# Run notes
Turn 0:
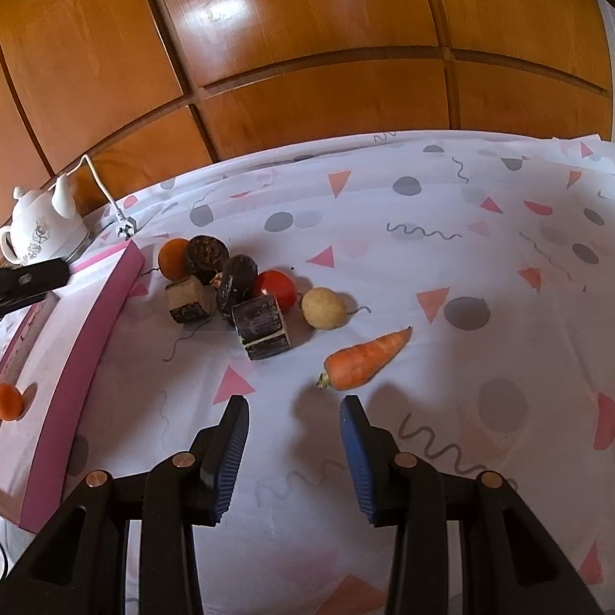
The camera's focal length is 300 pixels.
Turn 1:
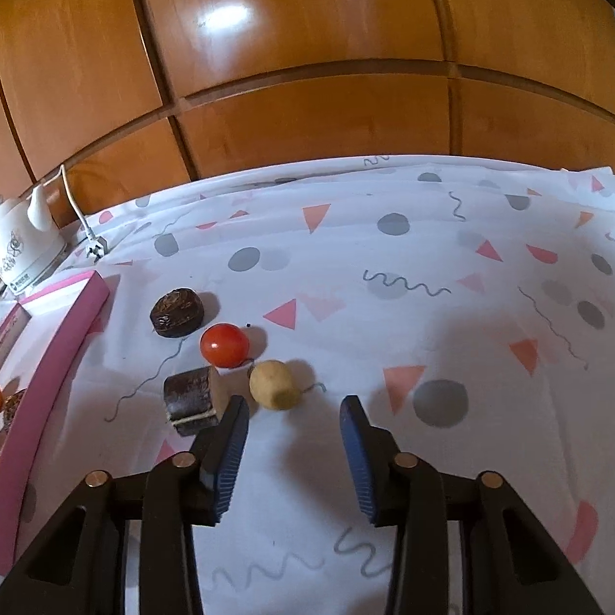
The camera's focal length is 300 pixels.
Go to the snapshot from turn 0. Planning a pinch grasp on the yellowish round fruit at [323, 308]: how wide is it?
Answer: Around 27 mm, I'd say.
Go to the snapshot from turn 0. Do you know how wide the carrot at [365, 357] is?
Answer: roughly 18 mm
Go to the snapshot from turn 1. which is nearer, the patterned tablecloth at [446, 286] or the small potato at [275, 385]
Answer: That's the small potato.
